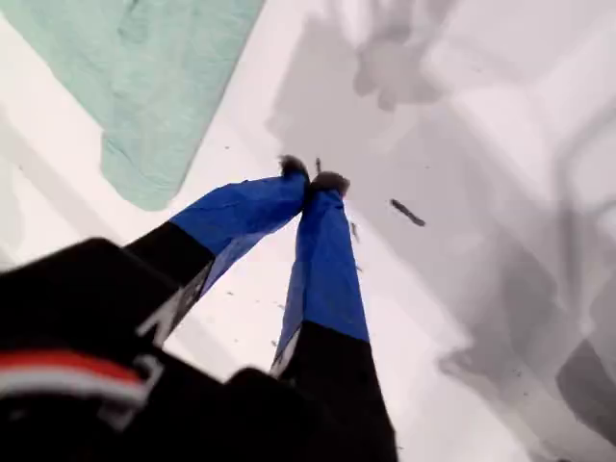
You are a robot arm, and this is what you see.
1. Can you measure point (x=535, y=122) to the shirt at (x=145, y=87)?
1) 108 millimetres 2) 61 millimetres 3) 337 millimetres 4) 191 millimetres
4)
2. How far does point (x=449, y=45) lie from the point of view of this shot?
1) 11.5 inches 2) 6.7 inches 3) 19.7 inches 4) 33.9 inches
2)
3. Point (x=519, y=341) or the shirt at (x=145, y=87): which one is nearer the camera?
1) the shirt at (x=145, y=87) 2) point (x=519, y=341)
2)
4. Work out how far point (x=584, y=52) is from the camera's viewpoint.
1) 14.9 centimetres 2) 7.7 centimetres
1)
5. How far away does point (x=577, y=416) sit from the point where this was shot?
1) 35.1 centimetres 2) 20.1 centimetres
2)
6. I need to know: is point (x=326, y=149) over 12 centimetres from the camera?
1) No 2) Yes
2)
